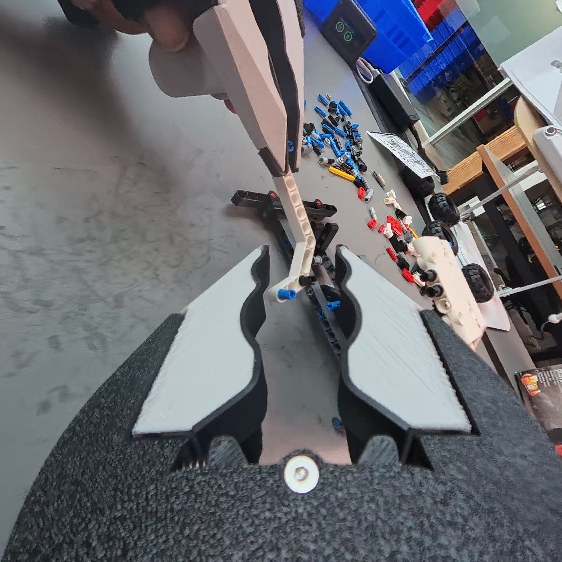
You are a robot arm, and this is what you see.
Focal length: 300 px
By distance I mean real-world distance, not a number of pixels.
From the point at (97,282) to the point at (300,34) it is 6.0 inches.
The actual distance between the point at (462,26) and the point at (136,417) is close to 210.9 inches.
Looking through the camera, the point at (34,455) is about 4.2 inches away.
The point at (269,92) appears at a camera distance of 5.0 inches.
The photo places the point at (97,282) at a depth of 5.5 inches.
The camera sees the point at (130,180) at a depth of 6.7 inches.
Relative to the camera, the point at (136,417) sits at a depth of 2.7 inches.
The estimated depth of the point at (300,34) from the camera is 5.9 inches.
